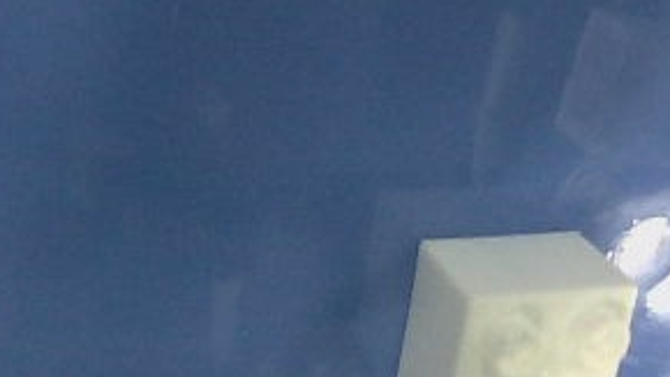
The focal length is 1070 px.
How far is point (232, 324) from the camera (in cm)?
17.5
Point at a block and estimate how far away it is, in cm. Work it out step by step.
Location: (518, 320)
Endpoints: (403, 351), (627, 341)
Size in the image = √((627 - 403)² + (351 - 341)²) = 224 px
Real size ≈ 3.7 cm
Depth = focal length × real size / size in the image = 1070 × 3.7 / 224 = 17.7 cm
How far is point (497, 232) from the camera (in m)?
0.185
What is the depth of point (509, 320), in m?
0.167
